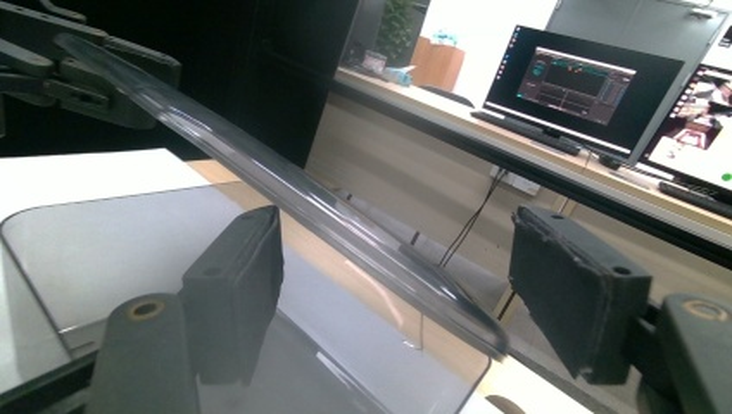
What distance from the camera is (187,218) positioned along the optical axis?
0.253 metres

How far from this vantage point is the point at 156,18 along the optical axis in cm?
118.2

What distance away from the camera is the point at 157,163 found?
1.681ft

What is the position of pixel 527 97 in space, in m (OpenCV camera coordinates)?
(0.678, -0.455, 1.563)

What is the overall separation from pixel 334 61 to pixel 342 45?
5.6cm

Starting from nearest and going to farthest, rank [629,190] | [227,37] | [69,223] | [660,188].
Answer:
[69,223] < [629,190] < [660,188] < [227,37]

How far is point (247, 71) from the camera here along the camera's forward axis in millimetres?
1409

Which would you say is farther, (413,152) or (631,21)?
(631,21)

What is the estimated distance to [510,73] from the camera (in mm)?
1583

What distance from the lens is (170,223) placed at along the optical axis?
9.47 inches

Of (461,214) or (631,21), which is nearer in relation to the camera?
(461,214)

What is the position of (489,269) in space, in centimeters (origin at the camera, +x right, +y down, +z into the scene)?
(47.5, 24.4, 143.4)

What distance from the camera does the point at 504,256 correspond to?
1389mm

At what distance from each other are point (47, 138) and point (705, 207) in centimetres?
188.5

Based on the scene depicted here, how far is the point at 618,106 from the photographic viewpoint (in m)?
1.381

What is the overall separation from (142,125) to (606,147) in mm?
1621

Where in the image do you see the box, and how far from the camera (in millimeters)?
[130,250], 207 millimeters

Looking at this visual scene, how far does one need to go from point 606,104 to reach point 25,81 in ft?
5.450
